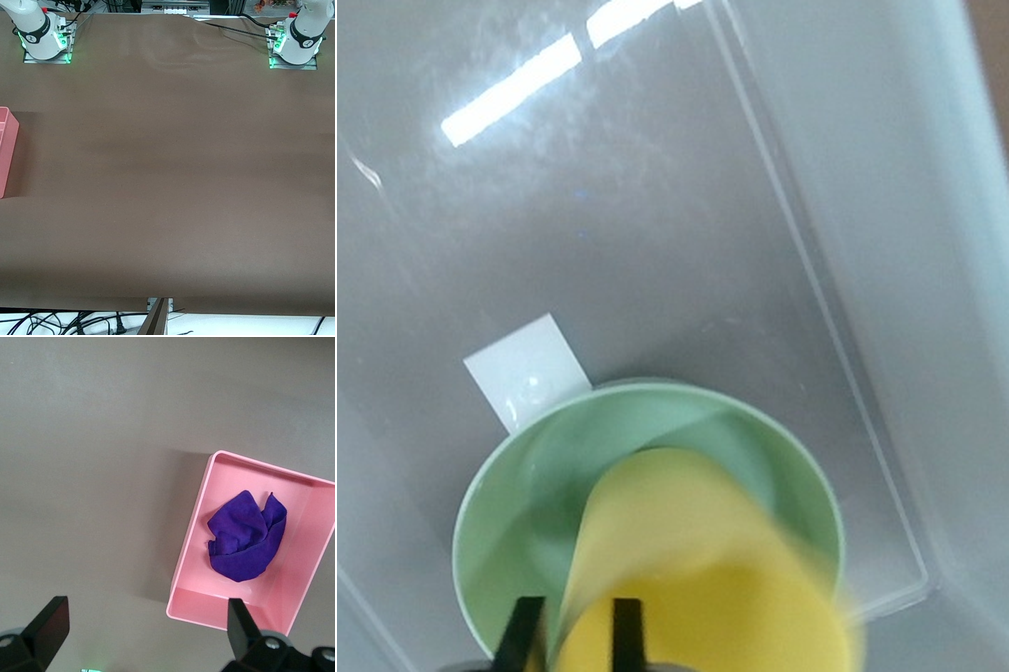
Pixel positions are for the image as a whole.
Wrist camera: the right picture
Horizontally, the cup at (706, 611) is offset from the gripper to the right.
